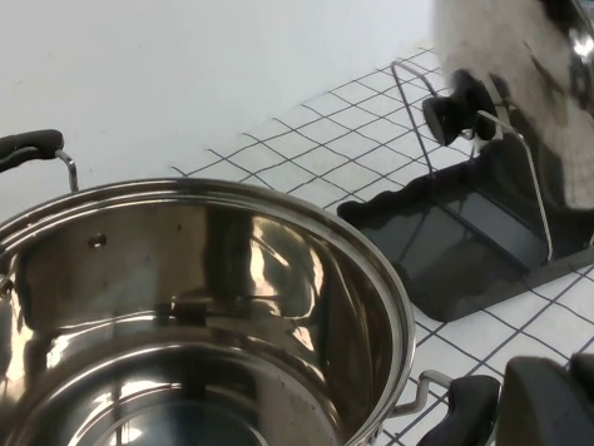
Query: I'm trying to tell which is farther from the camera, the pot lid near (545, 74) or point (484, 390).
Result: Comparing how far the pot lid near (545, 74) and point (484, 390) are from the camera, the farther is the pot lid near (545, 74).
Query: does the rack near (495, 160) exceed 30 cm in distance from the camera
Answer yes or no.
Result: Yes.
Query: From where this photo was taken, how far away is point (87, 376)? In centimeters, please. Round it.
Result: Point (87, 376) appears at a camera distance of 46 cm.
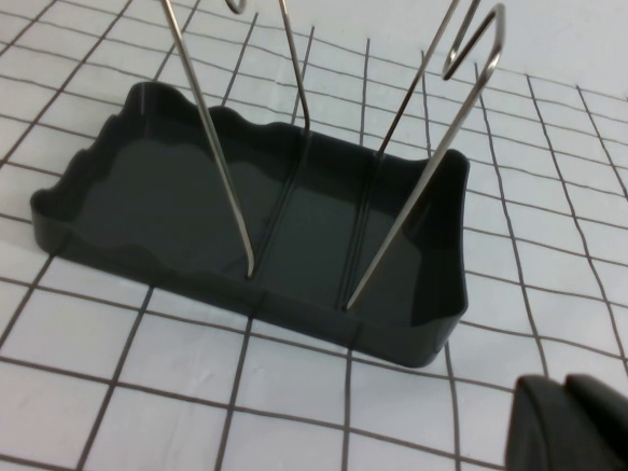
Query: I'm trying to tell which is farther from the camera, the rack near (171, 189) or point (588, 445).
Result: Comparing how far the rack near (171, 189) and point (588, 445) are from the camera, the farther is the rack near (171, 189).
Query: does point (456, 110) exceed 29 cm in distance from the camera
Answer yes or no.
Result: Yes.
Query: From where this photo was taken, how far away is point (448, 223)? In centimeters, please. Round it.
Result: Point (448, 223) appears at a camera distance of 38 cm.
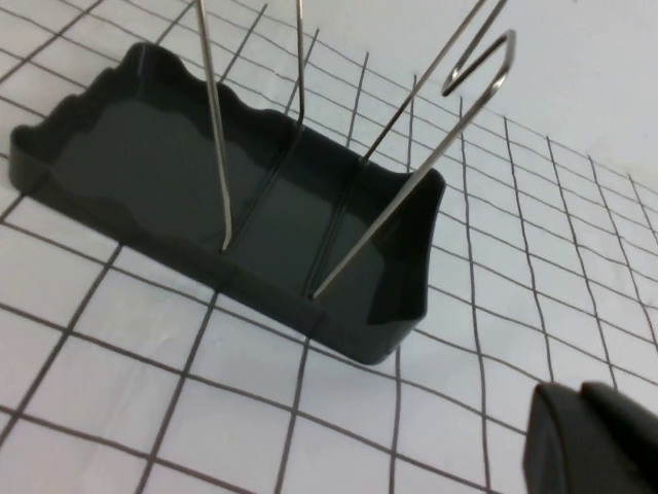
Query: I'm trying to tell which is farther from the camera, point (486, 395) or point (541, 21).
Result: Comparing how far point (486, 395) and point (541, 21) are from the camera, the farther is point (541, 21).
Query: does point (106, 114) exceed 20 cm in distance from the camera
Answer yes or no.
Result: Yes.
Query: From where this photo was taken, how far away is point (85, 382)? In centimeters, please. Round it.
Result: Point (85, 382) appears at a camera distance of 24 cm.
